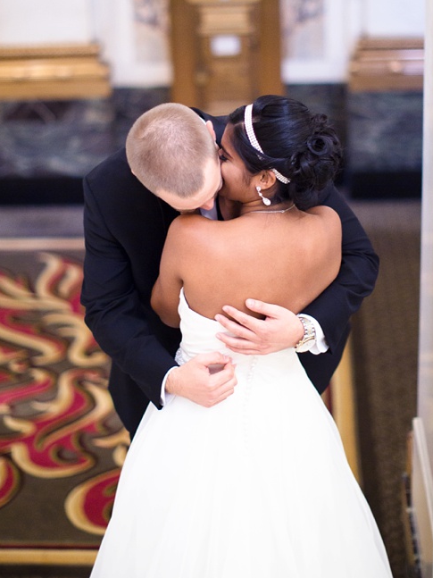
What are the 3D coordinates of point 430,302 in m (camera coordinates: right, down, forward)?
(0.58, 0.04, 2.75)

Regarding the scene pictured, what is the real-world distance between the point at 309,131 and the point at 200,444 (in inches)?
27.5

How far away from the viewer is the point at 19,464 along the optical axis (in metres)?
3.95

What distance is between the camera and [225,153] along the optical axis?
2019mm

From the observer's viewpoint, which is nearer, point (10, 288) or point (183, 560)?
point (183, 560)

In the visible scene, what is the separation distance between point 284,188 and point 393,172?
498 cm

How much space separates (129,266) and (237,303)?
1.43 feet

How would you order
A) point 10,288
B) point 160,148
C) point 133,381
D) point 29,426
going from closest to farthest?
1. point 160,148
2. point 133,381
3. point 29,426
4. point 10,288

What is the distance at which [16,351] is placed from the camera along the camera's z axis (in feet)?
15.8

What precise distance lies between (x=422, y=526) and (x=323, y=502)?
0.80 meters

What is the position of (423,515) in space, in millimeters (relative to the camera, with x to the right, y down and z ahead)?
(581, 633, 2865)

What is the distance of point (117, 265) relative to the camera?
239 cm

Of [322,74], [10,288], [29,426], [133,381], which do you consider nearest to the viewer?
[133,381]

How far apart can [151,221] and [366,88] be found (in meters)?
4.59

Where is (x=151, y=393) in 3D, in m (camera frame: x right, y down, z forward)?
(-0.14, 0.23, 2.23)

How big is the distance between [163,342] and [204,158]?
791 millimetres

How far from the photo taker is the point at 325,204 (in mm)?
2403

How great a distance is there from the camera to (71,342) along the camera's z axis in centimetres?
488

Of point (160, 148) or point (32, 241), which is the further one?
point (32, 241)

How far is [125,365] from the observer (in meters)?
2.29

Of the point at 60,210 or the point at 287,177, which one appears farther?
the point at 60,210

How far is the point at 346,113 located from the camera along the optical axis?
6.91 meters

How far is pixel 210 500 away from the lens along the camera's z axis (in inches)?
84.4
